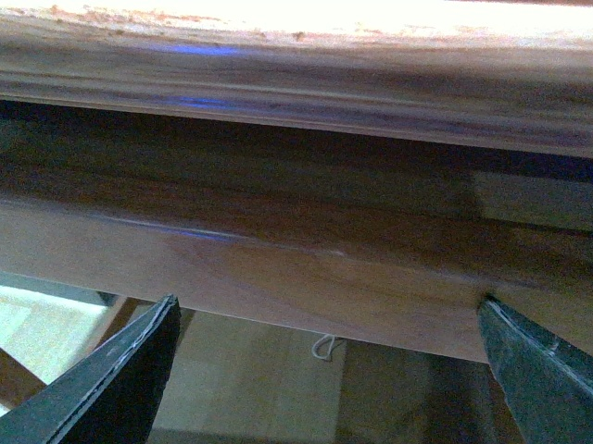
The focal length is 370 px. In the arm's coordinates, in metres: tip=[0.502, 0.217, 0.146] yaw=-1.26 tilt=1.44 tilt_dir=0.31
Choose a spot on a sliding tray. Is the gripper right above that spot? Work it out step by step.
Sliding tray: at (305, 267)
Going straight down, the gripper lands at: (325, 309)
Gap right in the picture ≈ -0.006 m
Gap up in the picture ≈ 0.011 m
Picture right, in the arm's axes = (cos(yaw), sin(yaw)) = (cos(-1.26), sin(-1.26)) = (0.306, -0.952)
Picture up, in the arm's axes = (-sin(yaw), cos(yaw)) = (0.952, 0.306)
Move = gap right * picture right + gap up * picture up = -0.006 * (0.306, -0.952) + 0.011 * (0.952, 0.306) = (0.009, 0.009) m
Goal = tip + move = (0.502, 0.217) + (0.009, 0.009) = (0.511, 0.226) m
Distance to move = sqrt(0.009^2 + 0.009^2) = 0.013 m
Lined up (within 0.02 m)? 0.013 < 0.02, so yes
